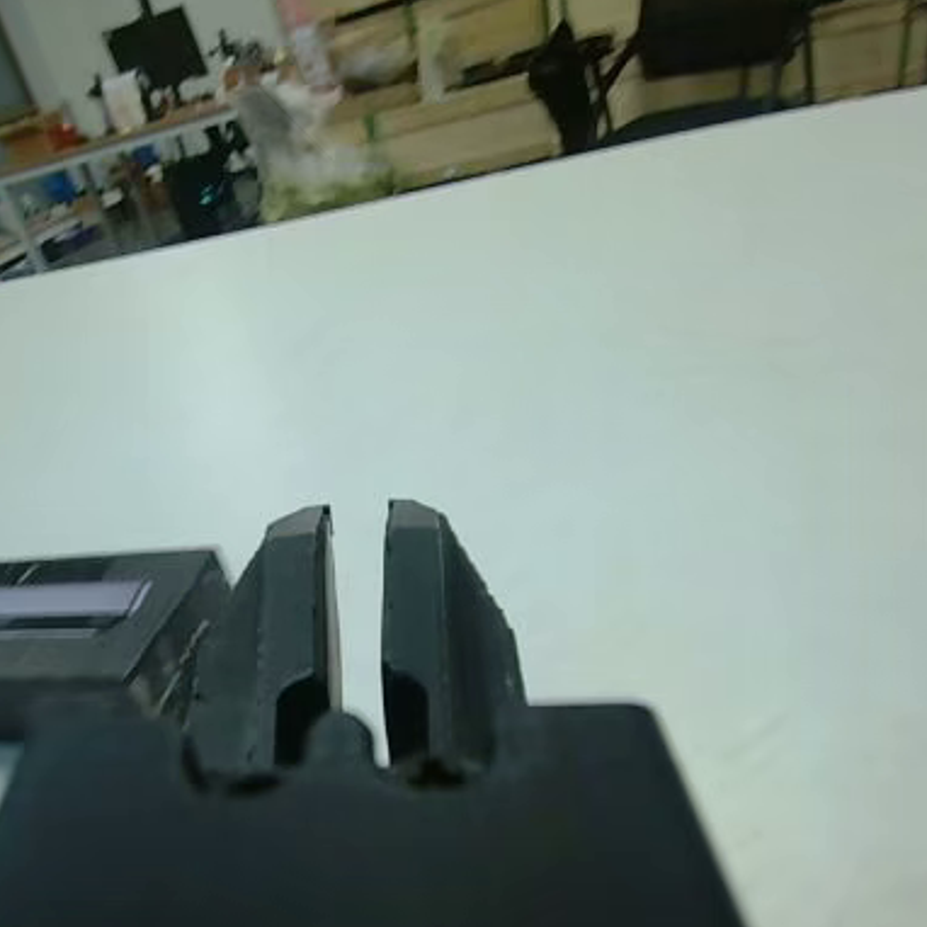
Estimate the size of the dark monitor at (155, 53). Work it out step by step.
Actual span ≈ 39.5 cm
Opposite edges: (119, 68), (195, 37)
Span in pixels = √((195 − 119)² + (68 − 37)²) = 82 px
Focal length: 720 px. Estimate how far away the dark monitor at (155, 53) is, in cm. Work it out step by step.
Distance from the camera = focal length × actual span ÷ span in pixels = 720 × 39.5 ÷ 82 = 346.8 cm
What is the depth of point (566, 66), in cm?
189.4
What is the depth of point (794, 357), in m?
0.260
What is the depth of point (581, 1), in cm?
223.9
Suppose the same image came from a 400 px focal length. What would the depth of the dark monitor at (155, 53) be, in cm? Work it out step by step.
Distance from the camera = focal length × actual span ÷ span in pixels = 400 × 39.5 ÷ 82 = 192.7 cm
